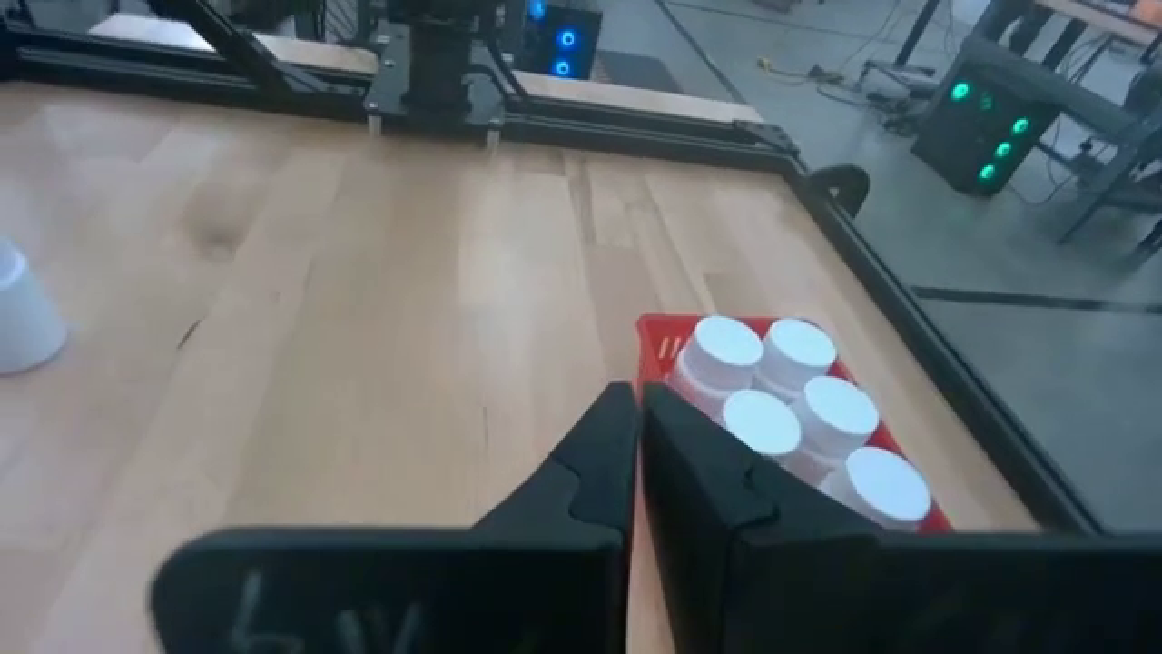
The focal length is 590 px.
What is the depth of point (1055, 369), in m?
1.995
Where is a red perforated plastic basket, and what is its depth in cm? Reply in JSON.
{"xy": [663, 329], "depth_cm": 32.7}
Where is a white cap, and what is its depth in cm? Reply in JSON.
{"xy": [759, 420], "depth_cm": 26.0}
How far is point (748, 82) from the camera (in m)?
3.837
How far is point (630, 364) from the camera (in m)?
0.375
